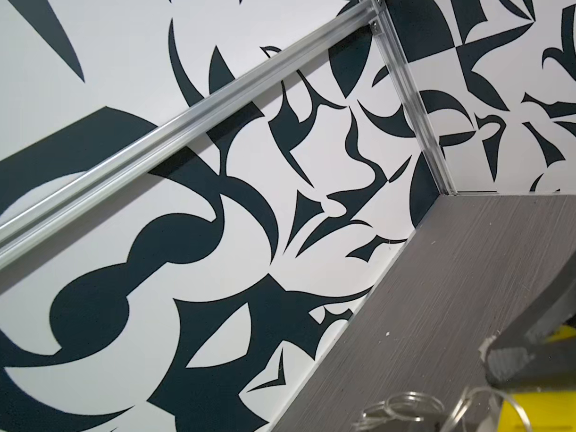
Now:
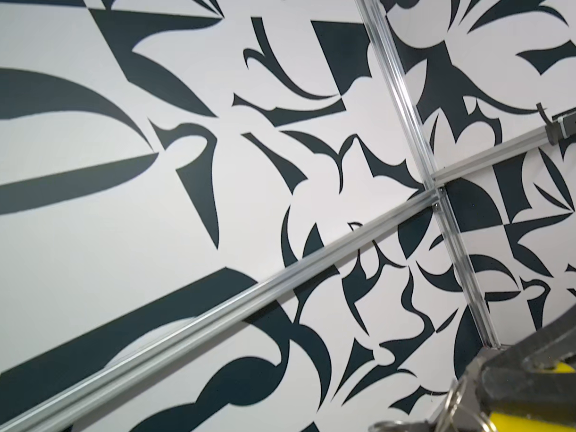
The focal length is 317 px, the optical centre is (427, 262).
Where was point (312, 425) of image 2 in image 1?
[268, 276]
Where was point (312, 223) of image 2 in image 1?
[212, 46]
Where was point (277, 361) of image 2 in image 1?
[211, 217]
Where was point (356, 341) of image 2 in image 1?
[300, 193]
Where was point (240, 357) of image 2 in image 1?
[165, 214]
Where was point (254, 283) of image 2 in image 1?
[152, 127]
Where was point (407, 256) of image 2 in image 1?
[346, 94]
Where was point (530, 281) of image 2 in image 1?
[486, 118]
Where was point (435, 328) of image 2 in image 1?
[387, 178]
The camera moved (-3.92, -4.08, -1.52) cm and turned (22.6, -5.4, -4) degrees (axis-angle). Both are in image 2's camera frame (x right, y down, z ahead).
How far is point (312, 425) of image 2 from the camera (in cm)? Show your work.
Match in image 1: (268, 276)
Lens distortion: small, but non-square pixels can throw off triangulation
Depth ≈ 55.0 cm
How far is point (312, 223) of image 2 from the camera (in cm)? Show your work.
Match in image 1: (212, 46)
Lens distortion: small, but non-square pixels can throw off triangulation
Depth ≈ 58.3 cm
